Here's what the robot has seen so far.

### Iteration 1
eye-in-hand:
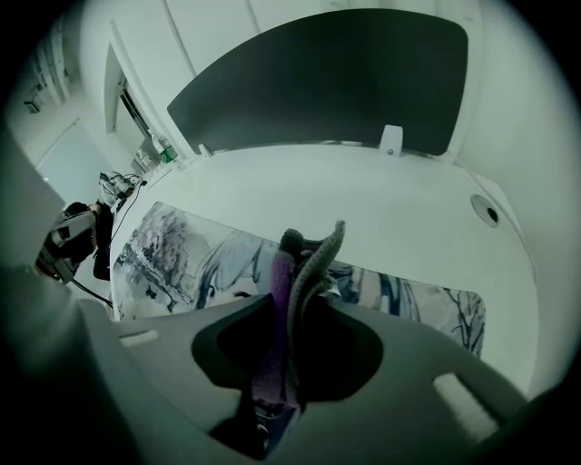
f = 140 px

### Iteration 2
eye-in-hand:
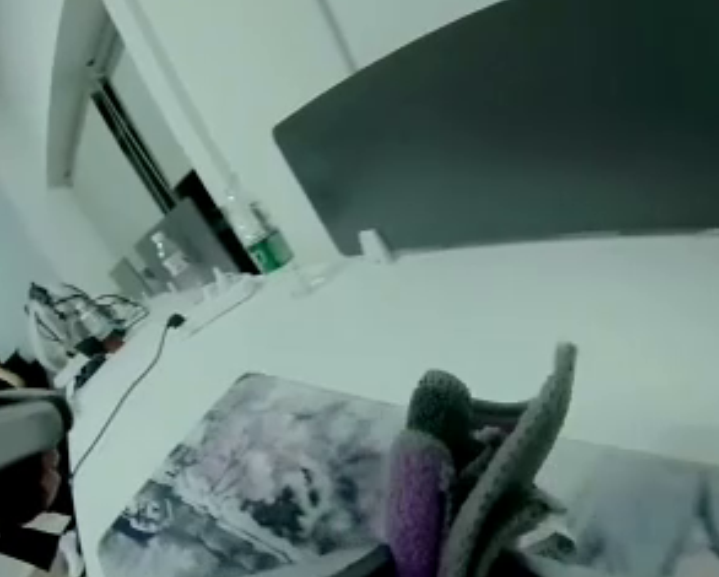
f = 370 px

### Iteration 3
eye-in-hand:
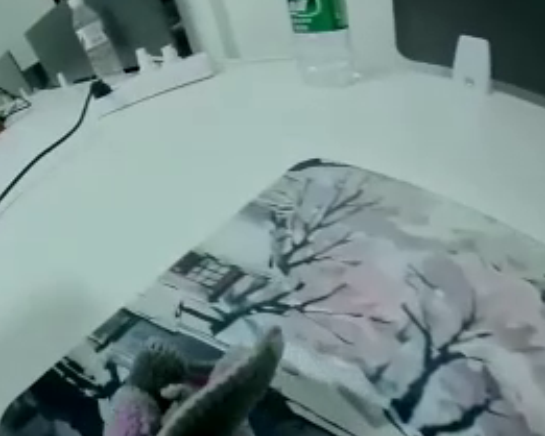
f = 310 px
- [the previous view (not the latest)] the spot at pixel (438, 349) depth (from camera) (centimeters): 33.4
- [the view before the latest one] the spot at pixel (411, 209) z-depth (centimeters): 49.9
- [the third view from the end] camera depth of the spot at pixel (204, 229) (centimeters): 21.2
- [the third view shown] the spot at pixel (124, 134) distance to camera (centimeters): 40.9
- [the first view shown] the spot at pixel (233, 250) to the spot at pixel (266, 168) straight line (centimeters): 18.9
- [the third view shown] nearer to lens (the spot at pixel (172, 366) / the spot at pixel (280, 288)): spot at pixel (172, 366)
